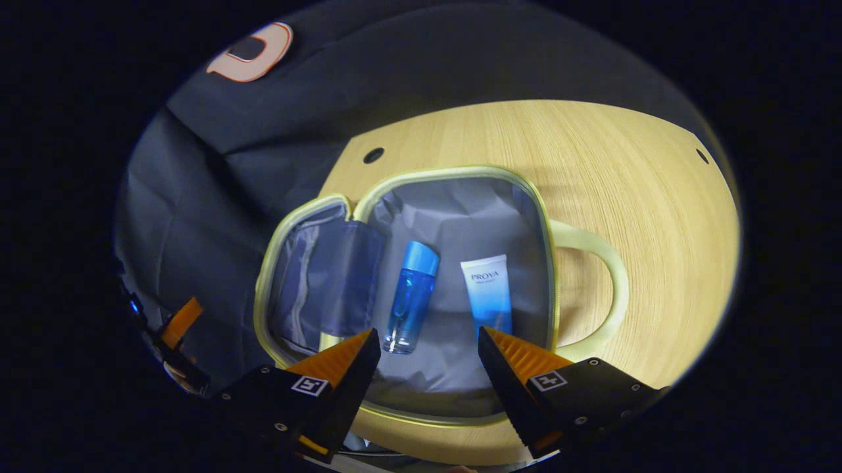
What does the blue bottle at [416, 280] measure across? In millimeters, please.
39 mm

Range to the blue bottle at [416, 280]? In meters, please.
Roughly 0.237 m.

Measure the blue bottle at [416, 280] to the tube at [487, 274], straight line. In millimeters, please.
I'd say 78 mm.

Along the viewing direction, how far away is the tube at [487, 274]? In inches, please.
The tube at [487, 274] sits about 8.6 in away.

